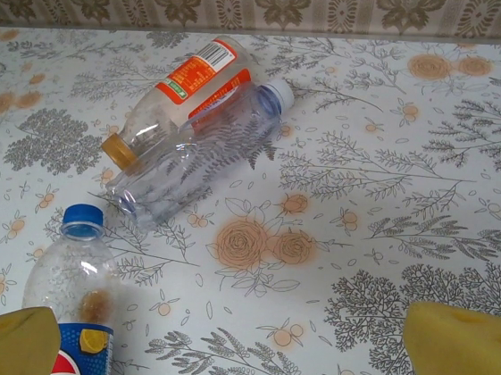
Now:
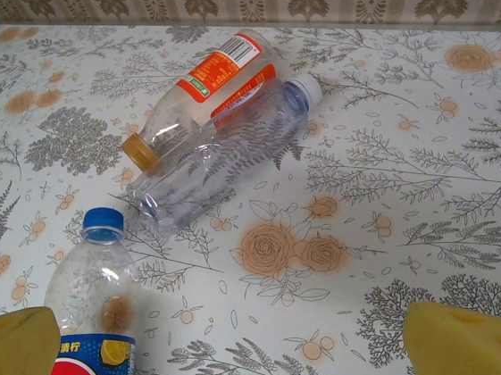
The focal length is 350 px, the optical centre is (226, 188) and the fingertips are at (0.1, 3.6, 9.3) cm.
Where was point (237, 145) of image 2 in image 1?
[213, 146]
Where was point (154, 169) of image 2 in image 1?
[132, 167]
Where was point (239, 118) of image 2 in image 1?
[216, 120]
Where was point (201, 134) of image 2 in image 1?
[179, 134]
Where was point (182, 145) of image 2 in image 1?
[160, 145]
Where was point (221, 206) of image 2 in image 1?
[198, 203]
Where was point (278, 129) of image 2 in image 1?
[253, 130]
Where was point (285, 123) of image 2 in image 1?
[259, 125]
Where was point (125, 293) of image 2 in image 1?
[104, 287]
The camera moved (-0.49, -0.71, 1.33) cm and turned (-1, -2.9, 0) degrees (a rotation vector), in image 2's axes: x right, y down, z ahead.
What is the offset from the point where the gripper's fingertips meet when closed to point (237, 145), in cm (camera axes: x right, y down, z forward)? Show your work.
Same point in image 1: (213, 146)
Lens distortion: small
With the camera's turn undone = (213, 146) rotated by (1, 2.9, 0) degrees = (231, 140)
Disparity in x = 231 - 237 = -6 px, too small to triangulate
Depth ≈ 30.4 cm
Right of the camera = (x - centre x) × depth / focal length = (237 - 226) × 30.4 / 350 = 1.0 cm
Down from the camera = (y - centre y) × depth / focal length = (145 - 188) × 30.4 / 350 = -3.7 cm
Offset = (right, down, depth) - fingertips = (1.0, -3.7, 30.4) - (0.1, 3.6, 9.3) = (0.9, -7.3, 21.1) cm
Would the fingertips close on that exact spot? no
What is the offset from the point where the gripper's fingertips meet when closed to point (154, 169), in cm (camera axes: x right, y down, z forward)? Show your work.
Same point in image 1: (132, 167)
Lens distortion: small
With the camera's turn undone = (132, 167) rotated by (1, 2.9, 0) degrees = (151, 161)
Disparity in y = 161 - 169 = -8 px, too small to triangulate
Depth ≈ 28.3 cm
Right of the camera = (x - centre x) × depth / focal length = (154 - 226) × 28.3 / 350 = -5.8 cm
Down from the camera = (y - centre y) × depth / focal length = (169 - 188) × 28.3 / 350 = -1.5 cm
Offset = (right, down, depth) - fingertips = (-5.8, -1.5, 28.3) - (0.1, 3.6, 9.3) = (-5.9, -5.1, 19.0) cm
Would the fingertips close on that exact spot? no
